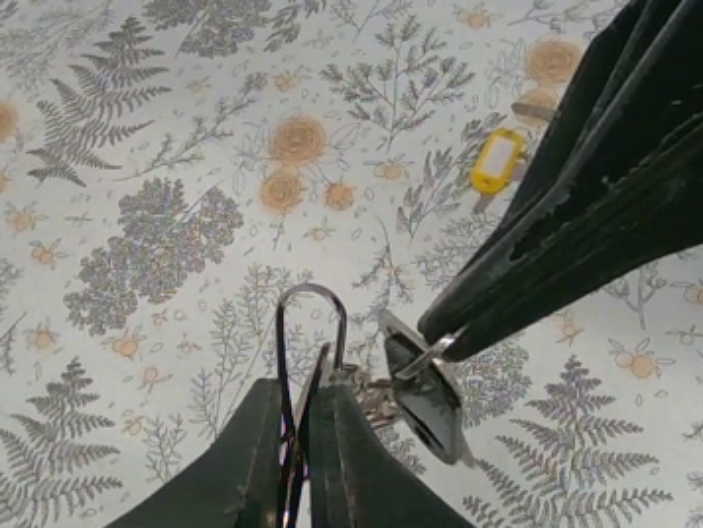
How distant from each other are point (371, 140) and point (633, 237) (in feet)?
1.328

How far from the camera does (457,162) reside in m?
0.504

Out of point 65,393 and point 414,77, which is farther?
point 414,77

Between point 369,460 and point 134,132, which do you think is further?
point 134,132

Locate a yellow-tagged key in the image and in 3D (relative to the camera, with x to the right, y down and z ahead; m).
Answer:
[493, 160], at (0.090, -0.065, 0.496)

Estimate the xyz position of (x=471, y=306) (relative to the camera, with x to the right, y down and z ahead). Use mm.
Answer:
(22, 8, 140)

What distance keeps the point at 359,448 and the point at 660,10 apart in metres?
0.095

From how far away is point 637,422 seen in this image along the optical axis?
0.415 meters

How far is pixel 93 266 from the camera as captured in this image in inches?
19.62

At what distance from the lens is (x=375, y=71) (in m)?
0.546

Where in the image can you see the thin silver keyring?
(302, 308)

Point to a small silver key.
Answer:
[426,393]

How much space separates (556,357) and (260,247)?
0.193 metres

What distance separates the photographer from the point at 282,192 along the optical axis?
508mm

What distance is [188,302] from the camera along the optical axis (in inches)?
18.82

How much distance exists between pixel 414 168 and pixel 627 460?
0.720 feet

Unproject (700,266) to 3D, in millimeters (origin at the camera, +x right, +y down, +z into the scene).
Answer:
(201, 2, 453)

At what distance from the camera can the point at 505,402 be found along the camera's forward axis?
0.428 m

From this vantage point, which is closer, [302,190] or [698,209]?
[698,209]

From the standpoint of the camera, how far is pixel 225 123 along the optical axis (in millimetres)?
541
